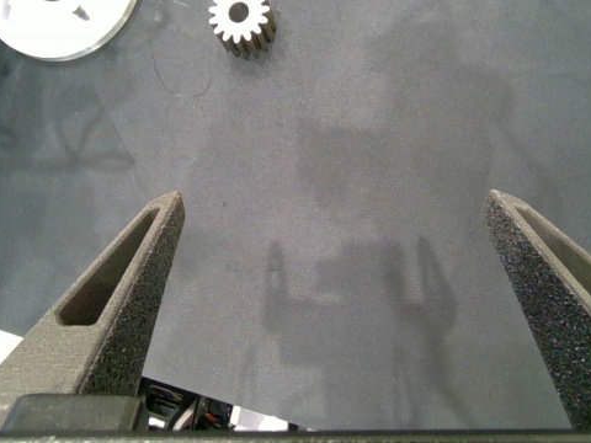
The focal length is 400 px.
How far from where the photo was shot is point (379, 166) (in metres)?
0.277

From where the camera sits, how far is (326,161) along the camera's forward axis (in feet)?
0.926

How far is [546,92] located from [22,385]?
310 mm

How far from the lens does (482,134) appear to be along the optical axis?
0.878 feet

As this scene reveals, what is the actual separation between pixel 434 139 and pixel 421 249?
2.96 inches

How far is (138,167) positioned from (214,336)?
0.455ft

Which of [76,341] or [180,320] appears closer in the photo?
[76,341]

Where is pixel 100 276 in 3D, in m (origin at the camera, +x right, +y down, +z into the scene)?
(-0.044, 0.012, 0.090)

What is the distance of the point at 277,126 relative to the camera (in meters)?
0.288

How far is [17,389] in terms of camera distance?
6.5 cm

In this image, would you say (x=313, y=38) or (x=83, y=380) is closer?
(x=83, y=380)

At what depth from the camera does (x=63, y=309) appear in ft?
0.266

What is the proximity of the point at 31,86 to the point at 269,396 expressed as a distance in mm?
304

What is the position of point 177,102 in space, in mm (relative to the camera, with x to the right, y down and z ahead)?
(-88, -89, 300)

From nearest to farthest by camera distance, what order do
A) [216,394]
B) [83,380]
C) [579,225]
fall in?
[83,380] < [579,225] < [216,394]

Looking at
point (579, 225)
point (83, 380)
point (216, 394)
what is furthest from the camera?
point (216, 394)

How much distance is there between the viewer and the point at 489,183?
266mm

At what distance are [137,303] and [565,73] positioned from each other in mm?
298

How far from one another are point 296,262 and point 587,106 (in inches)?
8.62

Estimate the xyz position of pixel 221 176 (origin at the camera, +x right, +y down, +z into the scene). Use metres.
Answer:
(-0.055, -0.033, 0.293)

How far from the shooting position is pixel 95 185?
30.8 cm

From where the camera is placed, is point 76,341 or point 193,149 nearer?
point 76,341

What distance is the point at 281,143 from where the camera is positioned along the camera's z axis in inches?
11.32
